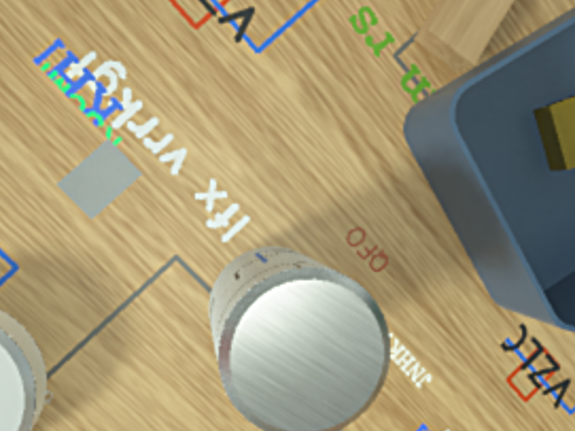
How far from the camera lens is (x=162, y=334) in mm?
367

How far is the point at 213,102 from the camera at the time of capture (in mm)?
368

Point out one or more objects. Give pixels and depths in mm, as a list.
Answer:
- can (298, 342): 253 mm
- block (467, 13): 362 mm

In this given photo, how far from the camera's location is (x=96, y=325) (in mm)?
362

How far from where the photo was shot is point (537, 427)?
1.307 feet
